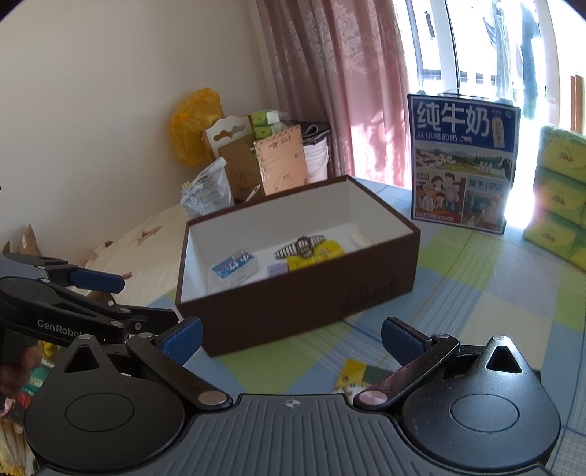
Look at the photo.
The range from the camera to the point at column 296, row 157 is 1.5 m.
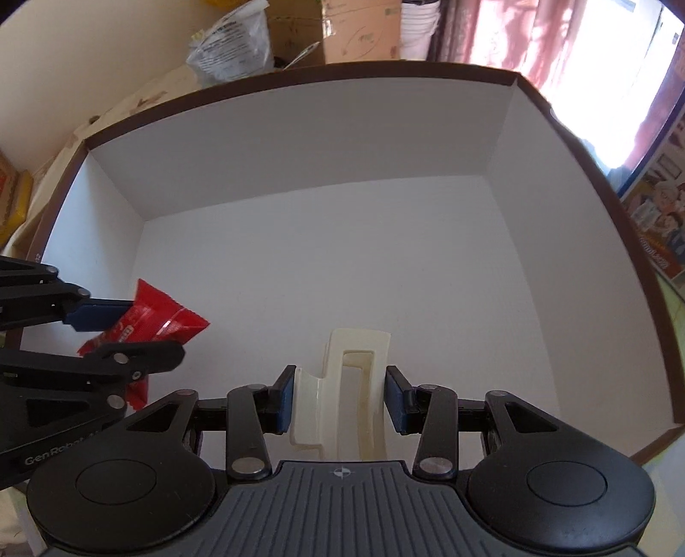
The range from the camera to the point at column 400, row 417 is 0.1 m.
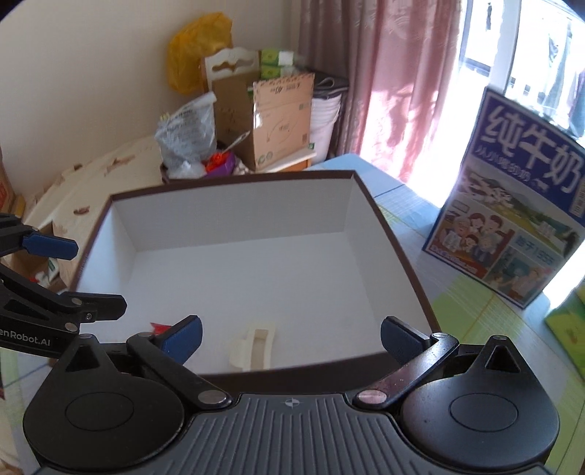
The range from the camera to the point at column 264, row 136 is 1.1 m.
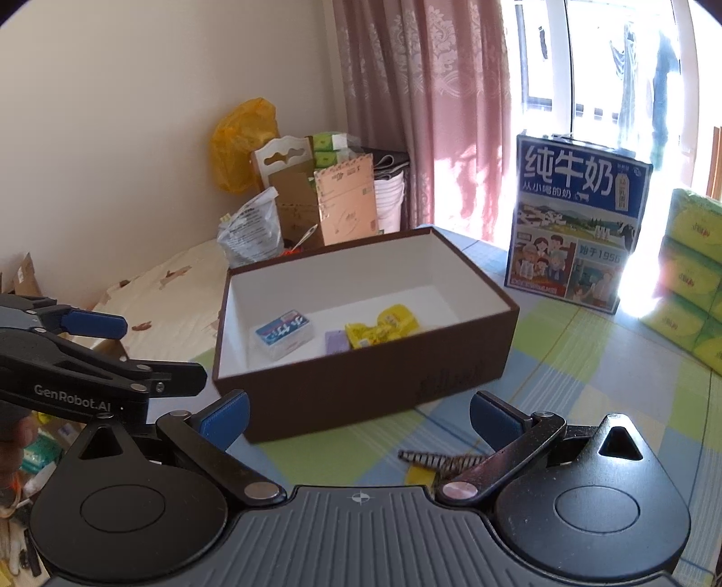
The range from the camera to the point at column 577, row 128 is 1.2 m.
